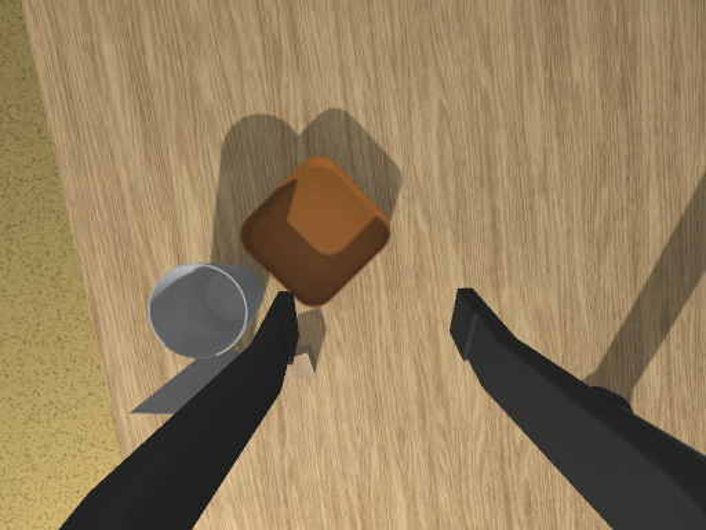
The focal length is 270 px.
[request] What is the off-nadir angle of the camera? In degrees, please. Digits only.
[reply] 5
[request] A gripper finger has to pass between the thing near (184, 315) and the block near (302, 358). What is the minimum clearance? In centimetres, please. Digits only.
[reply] 6
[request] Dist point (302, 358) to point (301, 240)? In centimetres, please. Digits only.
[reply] 15
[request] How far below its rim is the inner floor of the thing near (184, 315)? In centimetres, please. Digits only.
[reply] 9
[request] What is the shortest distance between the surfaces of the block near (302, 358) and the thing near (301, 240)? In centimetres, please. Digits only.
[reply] 6
